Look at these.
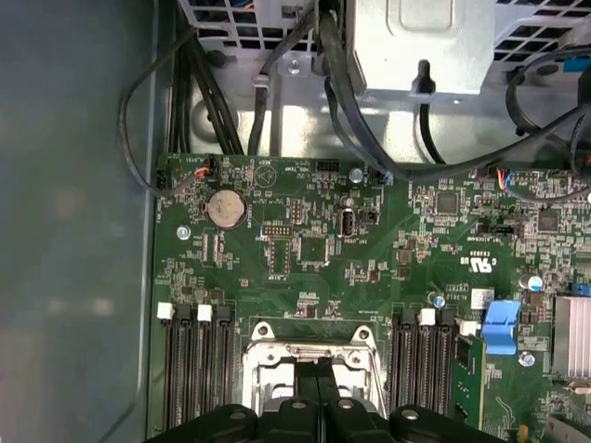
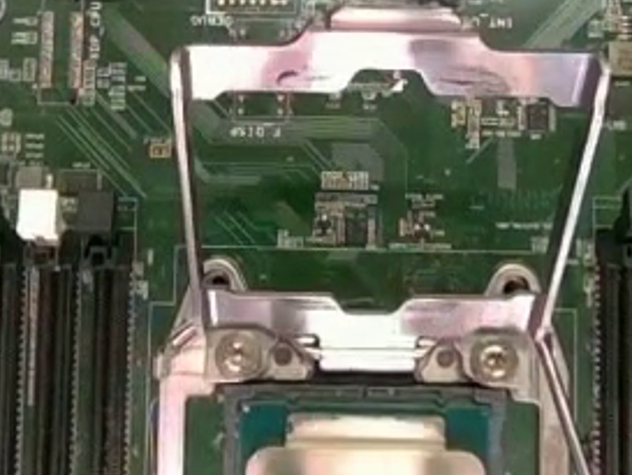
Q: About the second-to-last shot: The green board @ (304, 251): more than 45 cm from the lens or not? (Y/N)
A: N.
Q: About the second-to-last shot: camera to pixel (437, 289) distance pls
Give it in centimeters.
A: 20.6
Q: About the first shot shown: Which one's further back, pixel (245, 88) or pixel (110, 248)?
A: pixel (245, 88)
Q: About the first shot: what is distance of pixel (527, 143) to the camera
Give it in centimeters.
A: 19.3
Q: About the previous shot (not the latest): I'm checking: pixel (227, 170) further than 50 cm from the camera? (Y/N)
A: N.
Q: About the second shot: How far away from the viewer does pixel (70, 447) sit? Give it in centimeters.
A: 17.2
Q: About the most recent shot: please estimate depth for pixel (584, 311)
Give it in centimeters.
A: 17.4
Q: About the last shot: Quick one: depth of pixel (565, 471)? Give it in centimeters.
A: 17.3
